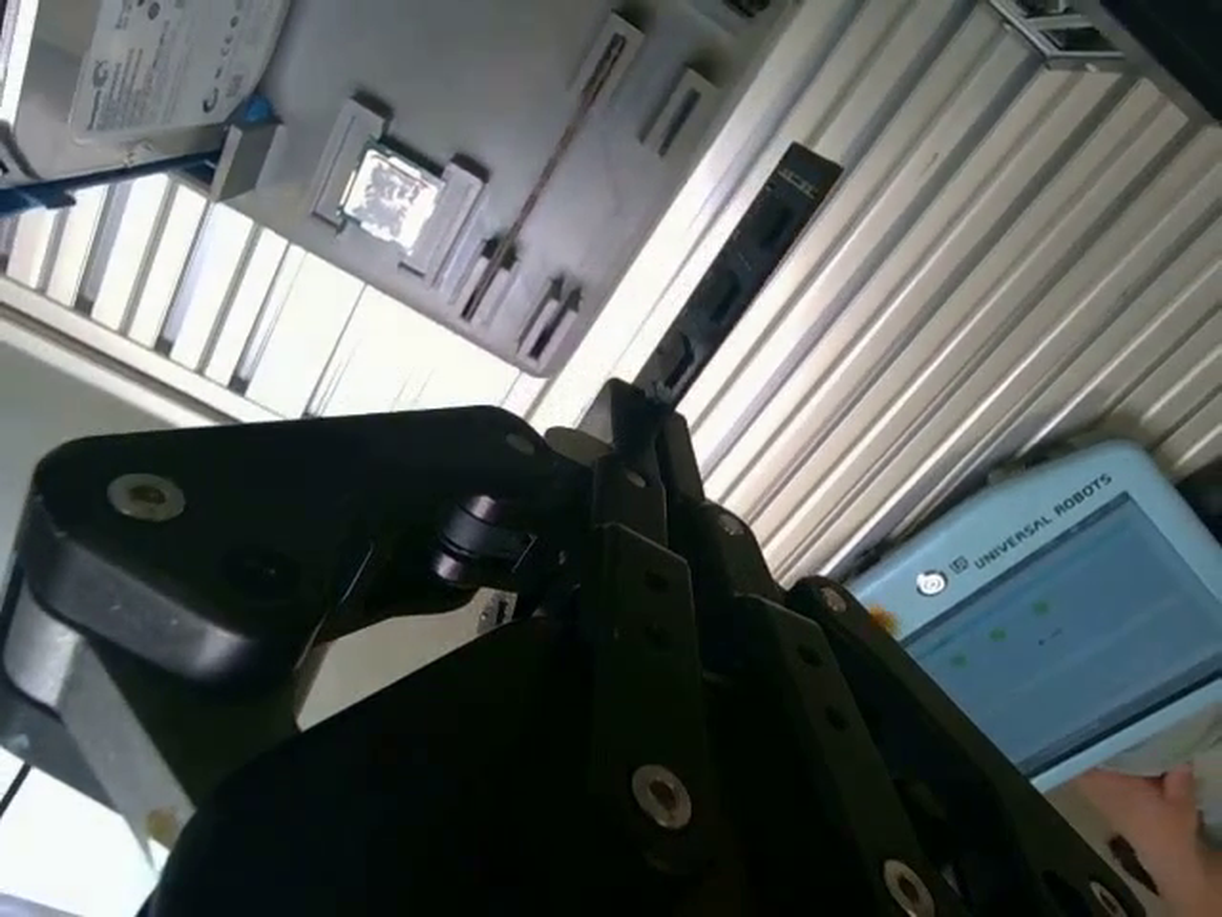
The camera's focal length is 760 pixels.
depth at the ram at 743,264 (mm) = 140
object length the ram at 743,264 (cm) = 5.3
